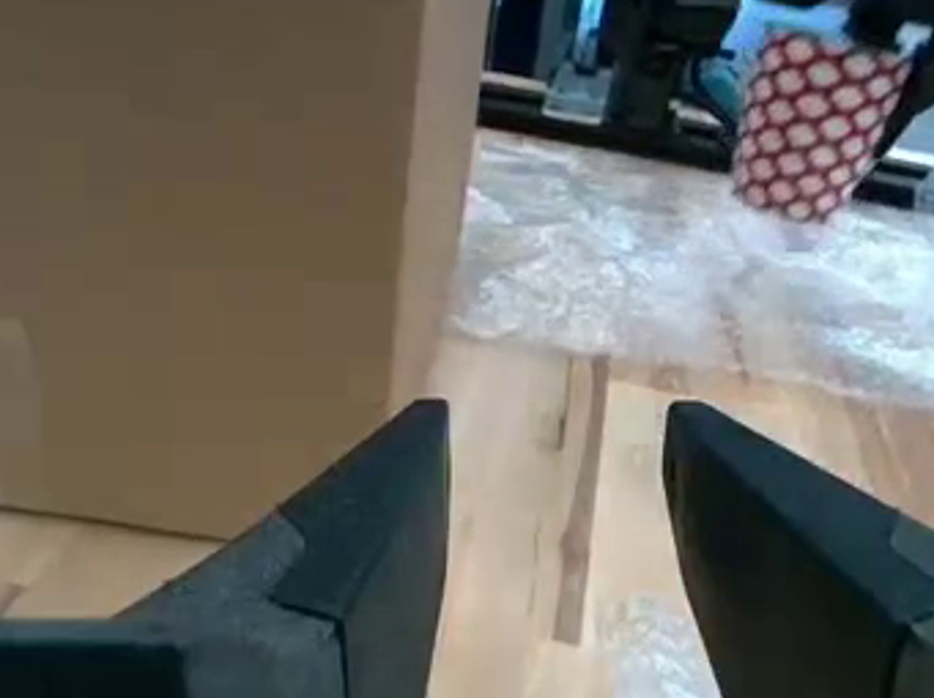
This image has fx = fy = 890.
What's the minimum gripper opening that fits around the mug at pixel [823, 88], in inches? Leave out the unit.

3.0

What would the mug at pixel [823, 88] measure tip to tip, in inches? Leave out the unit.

4.2

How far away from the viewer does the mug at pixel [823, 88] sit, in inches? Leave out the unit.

19.3

